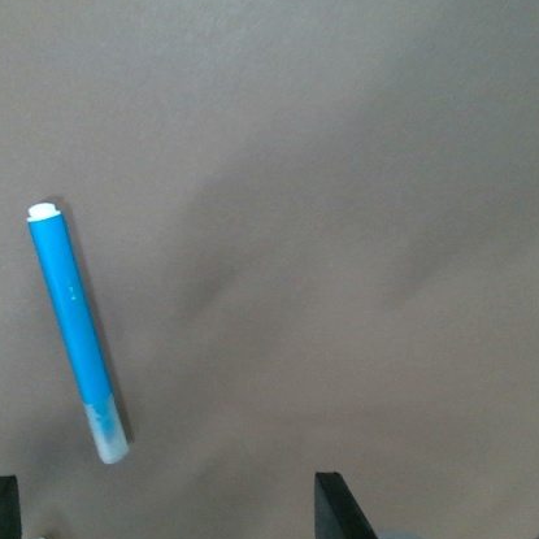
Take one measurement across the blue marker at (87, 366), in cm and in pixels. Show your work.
Real size ≈ 13.5 cm
Opposite edges: (41, 204), (115, 461)
Size in the image = √((115 - 41)² + (461 - 204)²) = 267 px
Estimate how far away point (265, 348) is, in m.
0.254
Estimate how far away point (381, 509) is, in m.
0.283
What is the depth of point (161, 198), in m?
0.232
